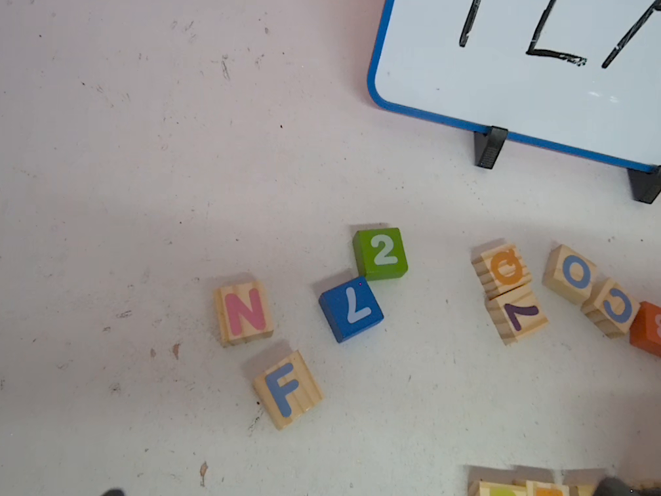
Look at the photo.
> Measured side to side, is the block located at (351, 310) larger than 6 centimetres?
no
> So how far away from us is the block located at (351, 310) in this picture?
Roughly 0.266 metres from the viewpoint.
